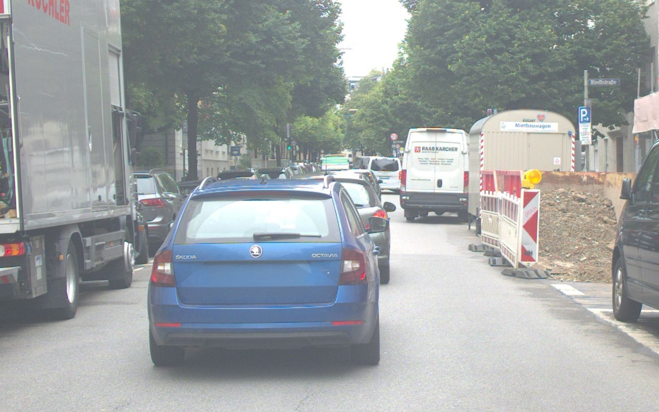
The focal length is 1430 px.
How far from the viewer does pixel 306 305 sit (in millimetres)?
9942

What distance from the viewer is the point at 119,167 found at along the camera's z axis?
1698 cm

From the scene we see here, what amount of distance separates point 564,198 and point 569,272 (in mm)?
2979

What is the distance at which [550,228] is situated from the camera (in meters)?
20.2

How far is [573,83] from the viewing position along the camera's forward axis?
4502cm

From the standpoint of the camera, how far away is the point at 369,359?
34.9 feet

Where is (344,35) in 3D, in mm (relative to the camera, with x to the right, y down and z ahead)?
(472, -5306, 44709)

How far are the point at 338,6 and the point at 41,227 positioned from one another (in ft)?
101

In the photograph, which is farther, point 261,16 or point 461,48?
point 461,48

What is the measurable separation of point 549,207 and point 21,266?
9.76m

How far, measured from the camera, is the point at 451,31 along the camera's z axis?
4917 cm

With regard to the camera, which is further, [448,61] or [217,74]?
[448,61]

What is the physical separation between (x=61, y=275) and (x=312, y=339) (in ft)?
17.3

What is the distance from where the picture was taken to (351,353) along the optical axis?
10.1 meters

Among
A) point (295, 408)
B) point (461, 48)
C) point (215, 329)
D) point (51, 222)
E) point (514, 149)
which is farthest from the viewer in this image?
point (461, 48)

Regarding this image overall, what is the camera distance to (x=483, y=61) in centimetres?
4450

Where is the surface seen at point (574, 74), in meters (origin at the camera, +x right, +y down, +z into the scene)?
(7.96, -4.24, 46.18)

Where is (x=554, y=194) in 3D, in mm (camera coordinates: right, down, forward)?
(3811, -200, 24115)

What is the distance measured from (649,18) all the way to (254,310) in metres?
37.7

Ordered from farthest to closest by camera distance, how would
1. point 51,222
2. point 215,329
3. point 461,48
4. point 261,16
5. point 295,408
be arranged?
point 461,48
point 261,16
point 51,222
point 215,329
point 295,408

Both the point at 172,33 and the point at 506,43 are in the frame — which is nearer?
the point at 172,33

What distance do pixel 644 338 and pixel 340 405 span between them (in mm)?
4805

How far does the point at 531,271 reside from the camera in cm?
2039
